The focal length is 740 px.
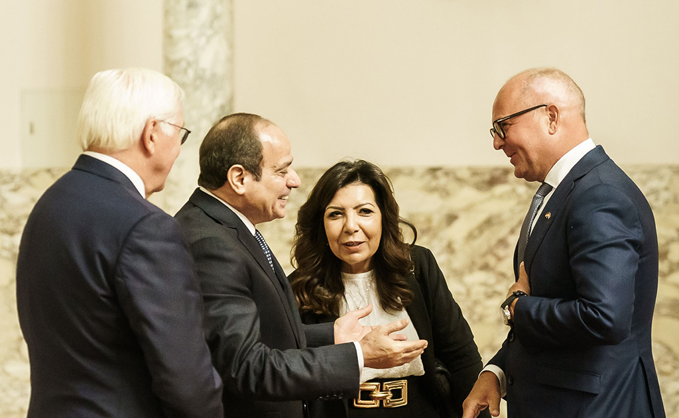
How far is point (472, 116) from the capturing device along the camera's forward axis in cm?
586

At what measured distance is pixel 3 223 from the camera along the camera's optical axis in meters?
6.18

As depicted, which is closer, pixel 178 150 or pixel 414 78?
pixel 178 150

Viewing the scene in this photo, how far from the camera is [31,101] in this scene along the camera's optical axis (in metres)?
6.28

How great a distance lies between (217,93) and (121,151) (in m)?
3.71

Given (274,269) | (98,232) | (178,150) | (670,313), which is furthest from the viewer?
(670,313)

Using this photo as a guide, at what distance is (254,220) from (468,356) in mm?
1447

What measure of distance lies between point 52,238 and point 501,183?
4.27m

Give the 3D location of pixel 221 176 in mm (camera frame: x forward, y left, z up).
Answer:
(2875, 456, 126)

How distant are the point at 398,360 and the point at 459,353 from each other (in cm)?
108

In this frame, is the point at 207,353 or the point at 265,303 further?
the point at 265,303

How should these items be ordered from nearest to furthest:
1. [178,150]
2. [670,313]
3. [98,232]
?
[98,232]
[178,150]
[670,313]

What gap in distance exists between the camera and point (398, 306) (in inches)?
144

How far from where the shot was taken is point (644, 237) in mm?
2717

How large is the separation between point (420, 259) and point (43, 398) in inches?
86.3

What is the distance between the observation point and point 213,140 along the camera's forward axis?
2943 mm

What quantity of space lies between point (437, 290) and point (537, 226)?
0.99 m

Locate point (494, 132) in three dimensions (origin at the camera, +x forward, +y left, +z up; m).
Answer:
(3.29, -0.69, 0.34)

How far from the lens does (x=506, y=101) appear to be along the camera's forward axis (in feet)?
10.3

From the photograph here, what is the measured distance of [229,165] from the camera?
288 centimetres

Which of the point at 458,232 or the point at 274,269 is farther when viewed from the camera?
the point at 458,232

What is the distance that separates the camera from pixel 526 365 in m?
2.92

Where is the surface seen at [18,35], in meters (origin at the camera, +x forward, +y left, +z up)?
(6.25, 2.71, 1.47)
